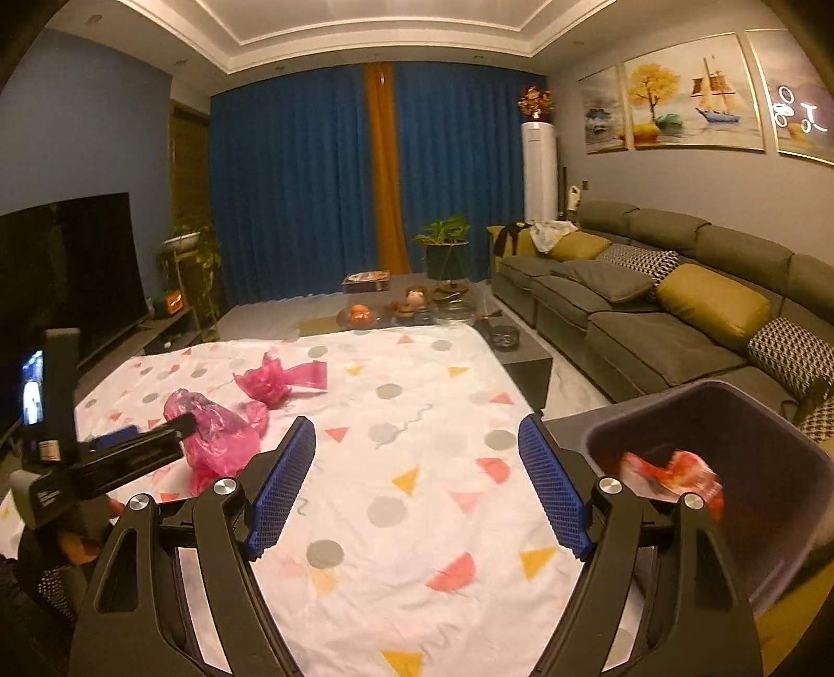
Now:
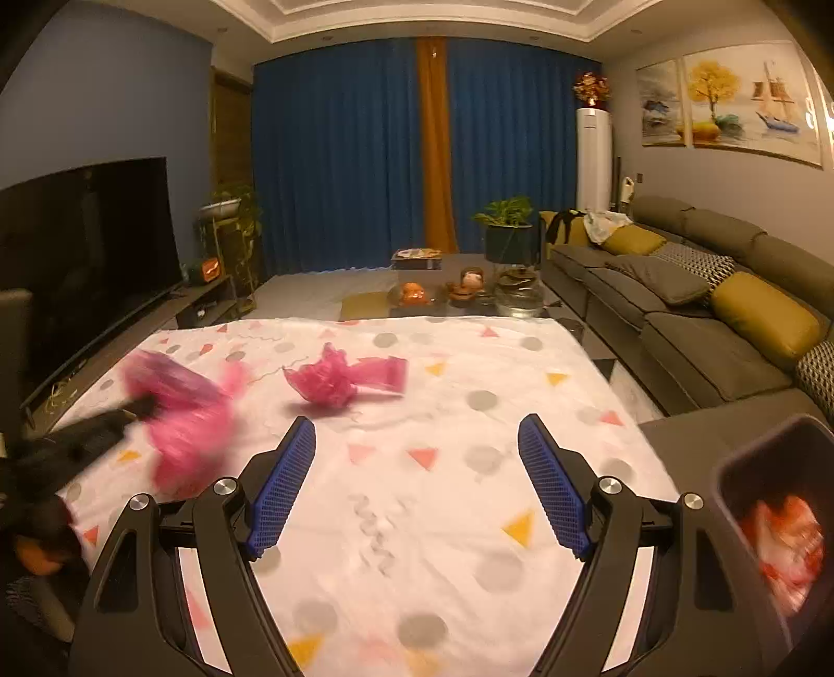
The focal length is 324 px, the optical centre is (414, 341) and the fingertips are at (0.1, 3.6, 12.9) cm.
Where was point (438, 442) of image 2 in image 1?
[349, 423]
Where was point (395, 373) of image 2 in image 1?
[317, 372]
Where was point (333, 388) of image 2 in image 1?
[270, 387]
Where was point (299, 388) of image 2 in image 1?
[245, 388]
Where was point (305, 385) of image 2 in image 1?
[249, 386]
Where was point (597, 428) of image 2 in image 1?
[486, 407]
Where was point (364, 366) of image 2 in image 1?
[295, 369]
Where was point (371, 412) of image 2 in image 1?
[301, 405]
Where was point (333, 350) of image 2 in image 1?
[270, 358]
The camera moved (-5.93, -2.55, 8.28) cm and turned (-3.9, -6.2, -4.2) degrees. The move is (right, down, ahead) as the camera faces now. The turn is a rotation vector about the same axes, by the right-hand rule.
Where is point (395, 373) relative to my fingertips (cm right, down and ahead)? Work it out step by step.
In image 1: (317, 372)
Lens distortion: too large to triangulate
Depth: about 31.9 cm
Right of the camera = (x - centre x) * depth / focal length = (395 - 414) * 31.9 / 324 = -1.9 cm
Down from the camera = (y - centre y) * depth / focal length = (373 - 341) * 31.9 / 324 = 3.2 cm
Offset = (right, down, depth) - fingertips = (-1.9, 3.2, 31.9) - (0.1, 3.6, 12.9) = (-2.0, -0.4, 19.0) cm
Between the fingers? no
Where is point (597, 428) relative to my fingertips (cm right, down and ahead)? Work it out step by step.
In image 1: (486, 407)
Lens distortion: too large to triangulate
Depth: about 26.4 cm
Right of the camera: about 17.4 cm
Down from the camera: about 8.3 cm
Offset = (right, down, depth) - fingertips = (17.4, 8.3, 26.4) - (0.1, 3.6, 12.9) = (17.3, 4.7, 13.5) cm
Between the fingers? no
